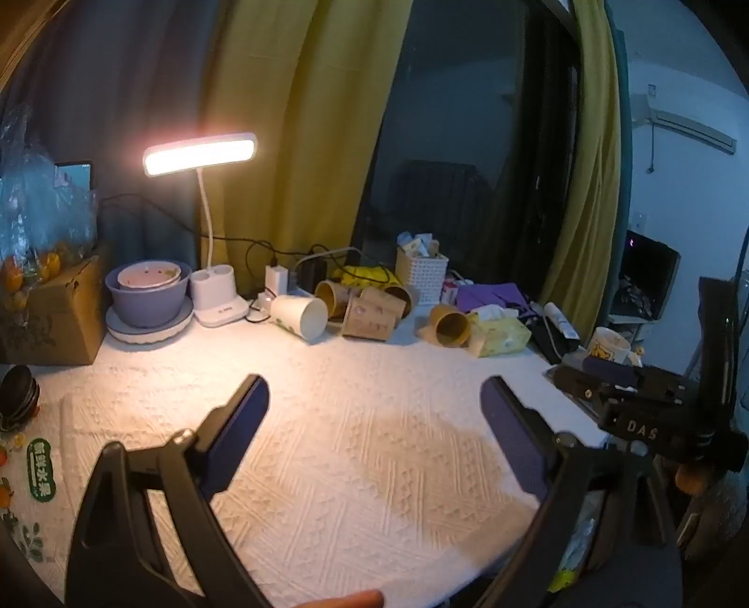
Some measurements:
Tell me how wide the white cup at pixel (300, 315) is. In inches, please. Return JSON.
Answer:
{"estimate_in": 2.5}
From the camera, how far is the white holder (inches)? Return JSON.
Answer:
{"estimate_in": 19.0}
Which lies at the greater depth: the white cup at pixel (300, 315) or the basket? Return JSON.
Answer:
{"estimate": "basket"}
